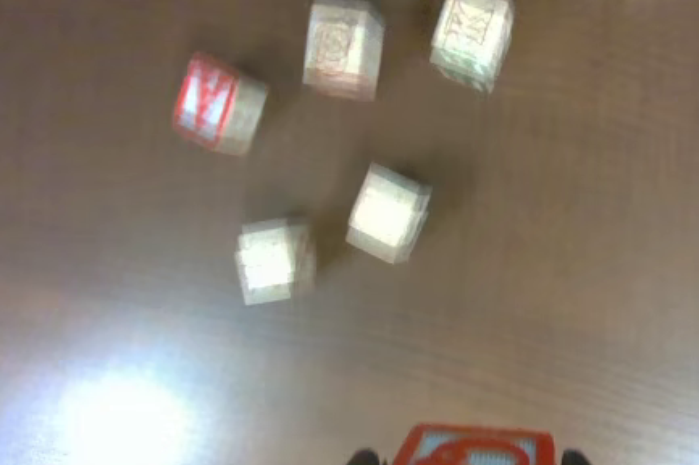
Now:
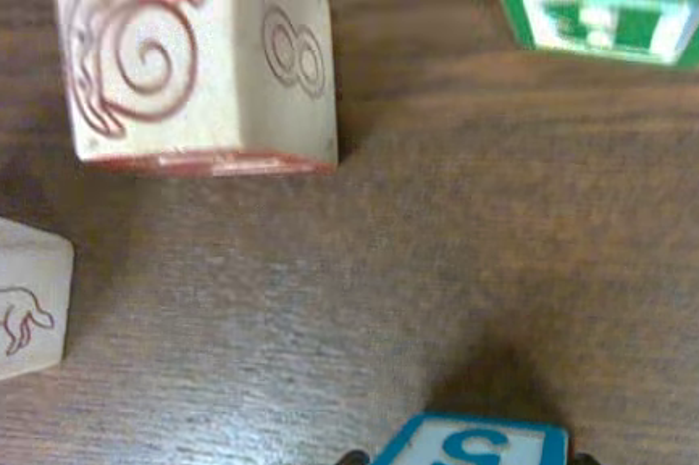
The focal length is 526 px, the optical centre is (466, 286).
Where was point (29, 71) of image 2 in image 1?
[255, 28]
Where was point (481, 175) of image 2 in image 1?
[424, 104]
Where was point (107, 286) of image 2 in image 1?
[271, 120]
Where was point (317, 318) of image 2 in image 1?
[355, 146]
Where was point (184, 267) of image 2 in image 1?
[306, 118]
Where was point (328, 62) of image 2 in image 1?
[378, 55]
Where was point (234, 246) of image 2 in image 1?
[328, 113]
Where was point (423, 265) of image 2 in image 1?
[398, 132]
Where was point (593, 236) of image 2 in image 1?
[456, 132]
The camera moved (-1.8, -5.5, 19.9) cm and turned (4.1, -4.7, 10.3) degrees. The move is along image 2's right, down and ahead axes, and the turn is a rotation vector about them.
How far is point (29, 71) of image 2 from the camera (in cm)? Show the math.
Same point in image 1: (255, 28)
Lens distortion: small
Corrected for the turn = (255, 28) rotated by (-4.1, 4.7, -10.3) degrees = (272, 115)
Shift in x = 272 - 29 = 243 px
Pixels from centre = 272 - 466 = -194 px
Depth = (focal length * move right - pixels from centre * move ahead) / shift = (526 * (-1.8) - (-194) * 19.9) / 243 = (-946.8 - (-3860.6)) / 243 = 2913.8 / 243 = 12.0 cm
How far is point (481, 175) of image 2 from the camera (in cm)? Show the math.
Same point in image 1: (424, 104)
Lens distortion: small
Corrected for the turn = (424, 104) rotated by (-4.1, 4.7, -10.3) degrees = (440, 152)
Shift in x = 440 - 481 = -41 px
Pixels from centre = 440 - 466 = -26 px
Depth = (focal length * move right - pixels from centre * move ahead) / shift = (526 * (-1.8) - (-26) * 19.9) / (-41) = (-946.8 - (-517.4)) / (-41) = -429.4 / (-41) = 10.5 cm
